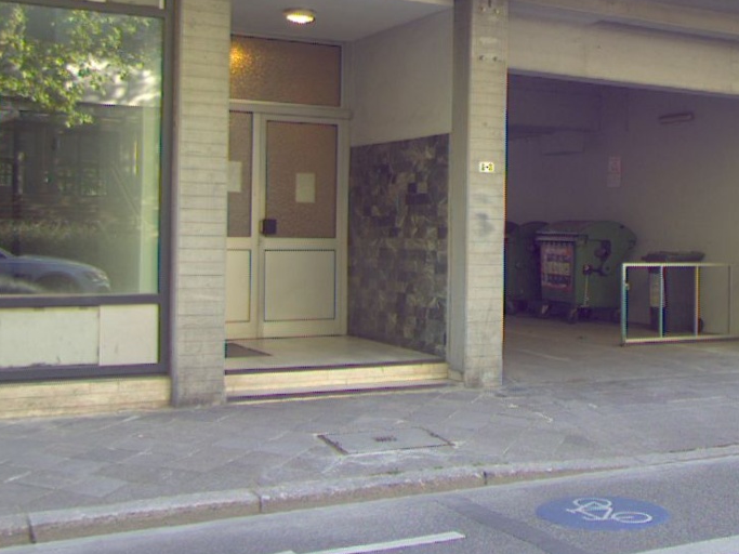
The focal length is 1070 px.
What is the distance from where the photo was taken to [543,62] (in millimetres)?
10326

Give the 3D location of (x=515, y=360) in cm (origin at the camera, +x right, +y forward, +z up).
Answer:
(145, 1039, -78)

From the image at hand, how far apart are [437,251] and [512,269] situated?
6927 millimetres

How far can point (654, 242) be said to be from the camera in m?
14.4

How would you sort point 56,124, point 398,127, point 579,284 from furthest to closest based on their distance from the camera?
point 579,284 → point 56,124 → point 398,127

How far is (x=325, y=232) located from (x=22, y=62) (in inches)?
141

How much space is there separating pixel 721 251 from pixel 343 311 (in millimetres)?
5437

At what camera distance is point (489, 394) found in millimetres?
8795

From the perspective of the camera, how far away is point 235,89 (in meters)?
11.0

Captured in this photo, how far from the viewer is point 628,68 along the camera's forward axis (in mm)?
10750

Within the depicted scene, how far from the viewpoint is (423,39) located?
32.4 ft

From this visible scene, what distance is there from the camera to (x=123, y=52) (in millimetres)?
9154

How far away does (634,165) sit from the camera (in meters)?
15.4

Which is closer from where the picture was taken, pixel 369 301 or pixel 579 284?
pixel 369 301

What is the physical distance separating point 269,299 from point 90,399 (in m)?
3.35

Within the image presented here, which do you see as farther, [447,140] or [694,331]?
[694,331]

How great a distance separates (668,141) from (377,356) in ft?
23.8

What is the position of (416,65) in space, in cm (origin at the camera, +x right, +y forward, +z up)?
(45, 1007, 194)

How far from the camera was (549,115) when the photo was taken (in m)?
15.9

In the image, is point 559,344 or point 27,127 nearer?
point 559,344

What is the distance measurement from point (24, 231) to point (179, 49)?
7791 millimetres

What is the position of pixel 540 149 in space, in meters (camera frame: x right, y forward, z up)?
(2.88, 17.64, 2.05)

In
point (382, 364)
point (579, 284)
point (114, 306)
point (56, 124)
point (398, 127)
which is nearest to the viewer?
point (114, 306)
